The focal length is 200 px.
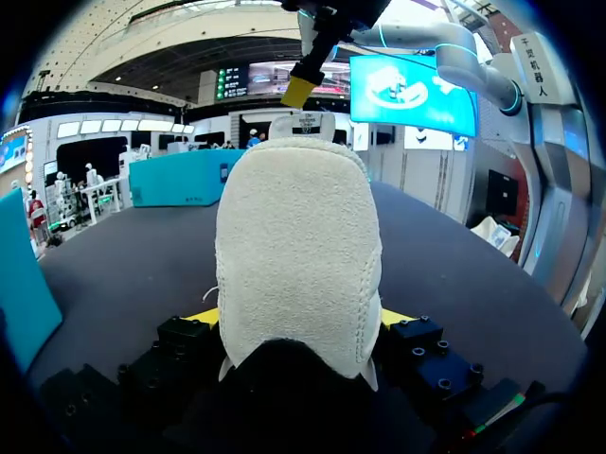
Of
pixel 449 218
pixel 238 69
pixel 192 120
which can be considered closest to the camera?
pixel 449 218

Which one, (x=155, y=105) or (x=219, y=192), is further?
(x=155, y=105)

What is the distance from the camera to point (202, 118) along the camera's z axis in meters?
5.14

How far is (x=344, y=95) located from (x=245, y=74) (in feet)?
9.45

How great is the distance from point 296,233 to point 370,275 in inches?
1.18

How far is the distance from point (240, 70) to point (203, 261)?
6.42m

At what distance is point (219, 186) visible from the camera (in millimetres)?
499

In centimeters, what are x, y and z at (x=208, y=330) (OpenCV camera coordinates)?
(-3.9, 4.2, 7.1)

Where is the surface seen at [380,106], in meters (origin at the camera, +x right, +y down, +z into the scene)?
(0.608, -0.968, 1.239)

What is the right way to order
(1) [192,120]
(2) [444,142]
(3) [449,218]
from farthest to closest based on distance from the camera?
(1) [192,120] > (2) [444,142] > (3) [449,218]

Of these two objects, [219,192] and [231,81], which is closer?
[219,192]

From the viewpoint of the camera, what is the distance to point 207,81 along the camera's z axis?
4.54 metres

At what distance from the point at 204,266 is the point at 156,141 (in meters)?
6.97

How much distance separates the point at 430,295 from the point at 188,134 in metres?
7.19

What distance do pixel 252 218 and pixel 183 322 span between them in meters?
0.06

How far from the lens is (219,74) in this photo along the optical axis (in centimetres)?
427.2

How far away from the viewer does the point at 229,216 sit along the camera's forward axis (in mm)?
70

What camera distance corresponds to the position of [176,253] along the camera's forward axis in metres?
0.23

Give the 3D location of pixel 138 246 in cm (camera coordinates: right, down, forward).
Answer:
(-25.7, 2.3, 23.9)

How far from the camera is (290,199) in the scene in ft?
0.22

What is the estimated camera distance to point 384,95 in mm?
1185

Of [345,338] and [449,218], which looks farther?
[449,218]

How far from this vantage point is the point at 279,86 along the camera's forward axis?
14.496ft
